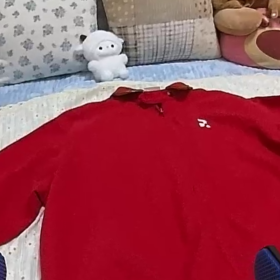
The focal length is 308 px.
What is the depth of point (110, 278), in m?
0.385
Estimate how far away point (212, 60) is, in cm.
102.8
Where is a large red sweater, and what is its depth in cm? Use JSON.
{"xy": [174, 210], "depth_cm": 47.4}
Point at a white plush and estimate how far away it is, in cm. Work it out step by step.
Position in the image: (106, 55)
Opposite edges: (86, 60), (122, 51)
Span in pixels = √((122 - 86)² + (60 - 51)²) = 37 px
Actual span ≈ 11.6 cm
Depth = focal length · actual span / span in pixels = 308 · 11.6 / 37 = 96.6 cm
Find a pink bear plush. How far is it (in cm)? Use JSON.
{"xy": [269, 45], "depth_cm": 94.3}
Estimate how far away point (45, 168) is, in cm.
57.0
